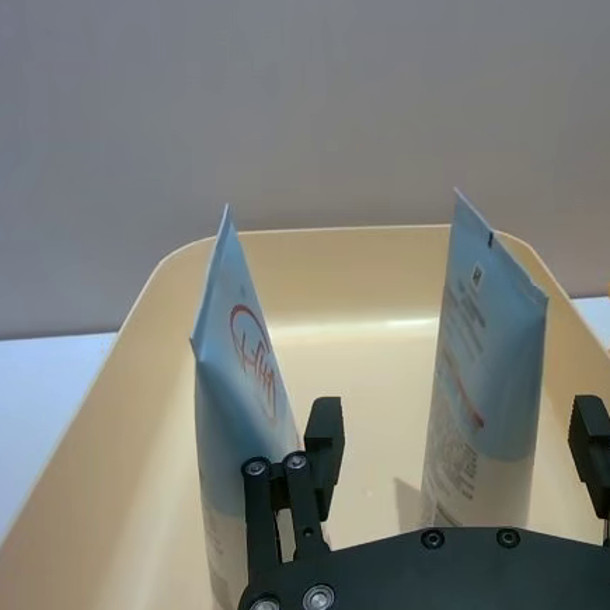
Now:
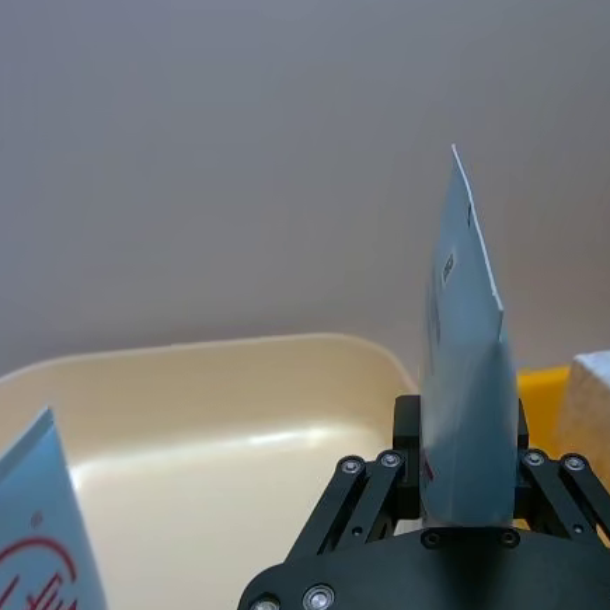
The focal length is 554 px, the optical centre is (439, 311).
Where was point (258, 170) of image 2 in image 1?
[409, 53]
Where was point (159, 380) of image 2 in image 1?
[313, 259]
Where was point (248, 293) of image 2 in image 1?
[395, 181]
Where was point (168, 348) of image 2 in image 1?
[322, 229]
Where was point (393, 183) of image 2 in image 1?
[540, 68]
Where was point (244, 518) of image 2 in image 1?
[385, 386]
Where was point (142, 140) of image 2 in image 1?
[305, 23]
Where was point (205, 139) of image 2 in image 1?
[361, 21]
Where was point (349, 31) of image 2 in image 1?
out of view
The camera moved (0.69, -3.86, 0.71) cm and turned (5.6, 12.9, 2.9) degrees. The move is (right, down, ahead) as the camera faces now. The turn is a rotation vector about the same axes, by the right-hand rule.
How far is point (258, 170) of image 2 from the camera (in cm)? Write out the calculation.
Match in image 1: (409, 53)
Lens distortion: small
Without the rotation = (409, 53) rotated by (-5.6, -12.9, -2.9) degrees = (272, 112)
Shift in y = 112 - 170 = -58 px
Pixels from centre = 112 - 311 = -199 px
Depth = (focal length * move down - pixels from centre * move ahead) / shift = (554 * (-3.86) - (-199) * 0.71) / (-58) = (-2138.44 - (-141.29)) / (-58) = -1997.15 / (-58) = 34.4 cm
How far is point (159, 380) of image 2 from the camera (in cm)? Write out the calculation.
Match in image 1: (313, 259)
Lens distortion: small
Without the rotation = (313, 259) rotated by (-5.6, -12.9, -2.9) degrees = (172, 322)
Shift in y = 322 - 380 = -58 px
Pixels from centre = 322 - 311 = 11 px
Depth = (focal length * move down - pixels from centre * move ahead) / shift = (554 * (-3.86) - 11 * 0.71) / (-58) = (-2138.44 - 7.81) / (-58) = -2146.25 / (-58) = 37.0 cm
